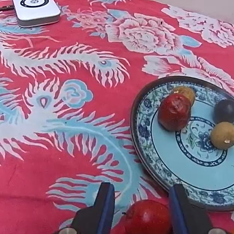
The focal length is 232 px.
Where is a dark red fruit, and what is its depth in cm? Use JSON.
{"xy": [174, 112], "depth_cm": 19.4}
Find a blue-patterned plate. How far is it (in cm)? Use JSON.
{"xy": [225, 175], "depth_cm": 19.9}
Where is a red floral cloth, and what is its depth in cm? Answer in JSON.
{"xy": [17, 118], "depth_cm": 17.9}
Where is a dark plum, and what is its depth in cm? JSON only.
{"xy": [226, 110], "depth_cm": 22.2}
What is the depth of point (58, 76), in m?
0.219
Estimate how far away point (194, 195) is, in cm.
17.4
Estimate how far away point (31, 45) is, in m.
0.235
